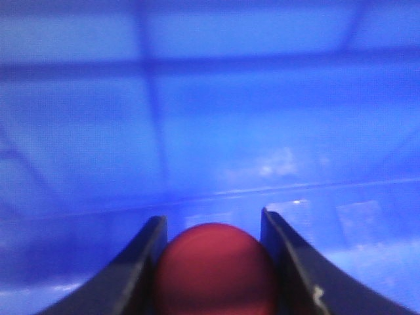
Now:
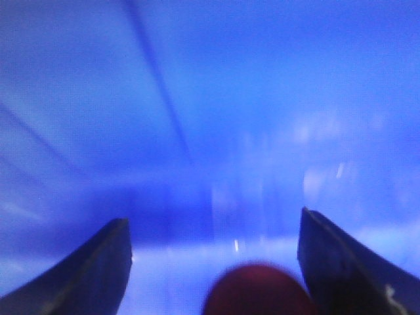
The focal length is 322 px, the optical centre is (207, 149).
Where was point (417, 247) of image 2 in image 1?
[361, 268]
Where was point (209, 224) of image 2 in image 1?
hidden
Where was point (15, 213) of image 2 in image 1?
out of view
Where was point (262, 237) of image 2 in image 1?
hidden
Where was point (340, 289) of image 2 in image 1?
on the gripper
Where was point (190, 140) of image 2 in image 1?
[177, 175]
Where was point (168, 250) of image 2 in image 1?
hidden
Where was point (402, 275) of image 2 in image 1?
on the gripper
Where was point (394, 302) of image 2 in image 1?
on the gripper
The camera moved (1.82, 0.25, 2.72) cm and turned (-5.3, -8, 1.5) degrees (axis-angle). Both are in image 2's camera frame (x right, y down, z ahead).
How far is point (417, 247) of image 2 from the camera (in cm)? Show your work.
In image 1: (361, 268)
Lens distortion: small
Without the rotation = (361, 268) rotated by (5.3, 8, -1.5) degrees = (418, 238)
Parallax in y = 238 - 247 = -9 px, too small to triangulate
Estimated depth ≈ 18.1 cm
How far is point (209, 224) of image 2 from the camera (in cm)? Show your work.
In image 1: hidden, so can't triangulate
Estimated depth ≈ 19.5 cm
